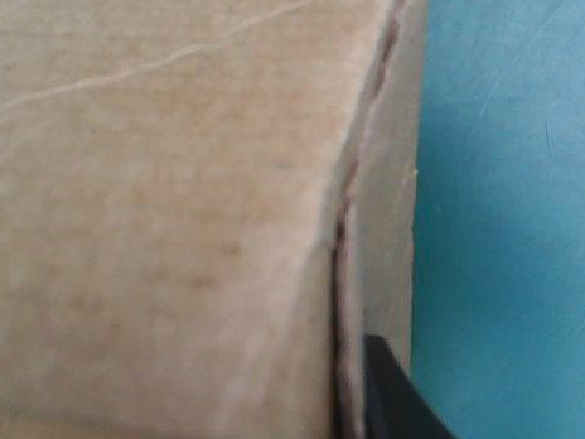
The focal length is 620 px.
Question: Give me the depth of the spot at pixel column 462, row 24.
[a] 23.3 cm
[b] 40.8 cm
[c] 71.3 cm
[d] 13.4 cm
Answer: [a] 23.3 cm

Question: Check which of the spot at pixel column 295, row 409 and the spot at pixel column 515, row 269 is farther from the camera.
[a] the spot at pixel column 515, row 269
[b] the spot at pixel column 295, row 409
Answer: [a] the spot at pixel column 515, row 269

Question: Tell me the distance from the viewpoint to the spot at pixel column 517, row 32.
[a] 11.7 cm
[b] 22.7 cm
[c] 86.0 cm
[d] 44.2 cm
Answer: [b] 22.7 cm

Question: Please compute the straight-line distance between the spot at pixel column 515, row 269 and the spot at pixel column 549, row 257.
Answer: 1.3 cm

Question: Quick one: depth of the spot at pixel column 549, row 257?
[a] 8.0 cm
[b] 22.6 cm
[c] 4.8 cm
[d] 13.5 cm
Answer: [b] 22.6 cm

